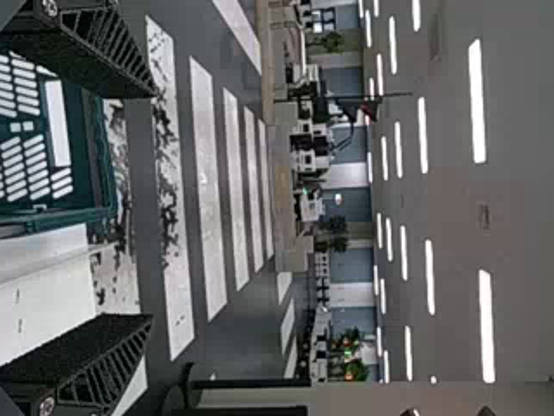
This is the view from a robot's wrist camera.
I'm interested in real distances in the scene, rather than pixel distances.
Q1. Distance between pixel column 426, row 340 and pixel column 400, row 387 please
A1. 435.7 cm.

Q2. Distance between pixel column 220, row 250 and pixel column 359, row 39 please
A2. 1235.3 cm.

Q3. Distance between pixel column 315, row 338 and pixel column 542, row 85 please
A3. 840.1 cm.

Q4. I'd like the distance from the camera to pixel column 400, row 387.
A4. 280.2 cm.

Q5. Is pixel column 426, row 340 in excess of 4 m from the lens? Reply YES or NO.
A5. YES.

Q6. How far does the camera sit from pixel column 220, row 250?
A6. 363.9 cm.

